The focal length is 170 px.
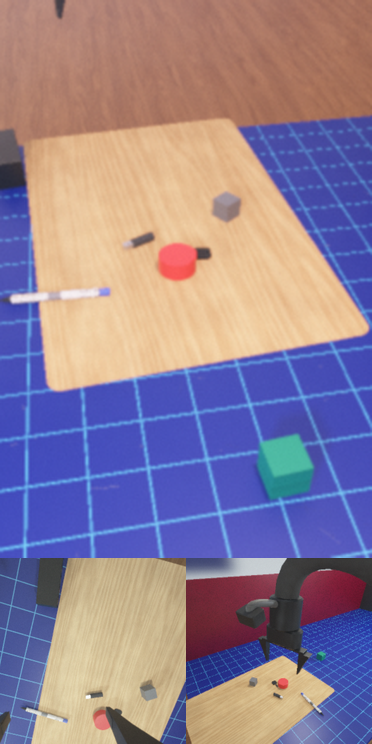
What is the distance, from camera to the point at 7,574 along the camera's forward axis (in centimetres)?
37.4

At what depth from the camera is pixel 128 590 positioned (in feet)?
1.407

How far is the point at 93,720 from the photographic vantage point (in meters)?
0.461

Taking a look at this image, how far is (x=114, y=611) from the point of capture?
0.431 metres

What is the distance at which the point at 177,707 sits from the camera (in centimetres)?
50.7

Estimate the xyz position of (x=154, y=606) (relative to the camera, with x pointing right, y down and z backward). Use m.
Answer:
(0.138, -0.102, -0.446)

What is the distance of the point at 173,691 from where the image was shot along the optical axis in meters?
0.495

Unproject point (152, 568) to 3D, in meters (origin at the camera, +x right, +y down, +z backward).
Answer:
(0.127, -0.180, -0.432)

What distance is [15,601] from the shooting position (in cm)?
38.5

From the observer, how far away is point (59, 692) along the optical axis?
43.7 cm

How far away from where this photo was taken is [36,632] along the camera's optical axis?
404mm
